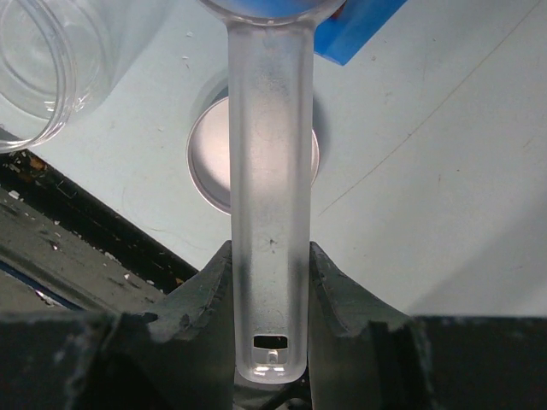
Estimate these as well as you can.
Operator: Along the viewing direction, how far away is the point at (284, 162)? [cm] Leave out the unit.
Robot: 10.8
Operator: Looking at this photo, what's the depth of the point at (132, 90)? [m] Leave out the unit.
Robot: 0.228
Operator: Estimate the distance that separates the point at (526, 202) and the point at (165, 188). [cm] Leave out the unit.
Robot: 26.4
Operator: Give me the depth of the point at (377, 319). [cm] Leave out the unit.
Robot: 7.4
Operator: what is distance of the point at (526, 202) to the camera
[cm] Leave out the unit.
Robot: 27.1
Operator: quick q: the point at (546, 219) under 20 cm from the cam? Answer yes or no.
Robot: no
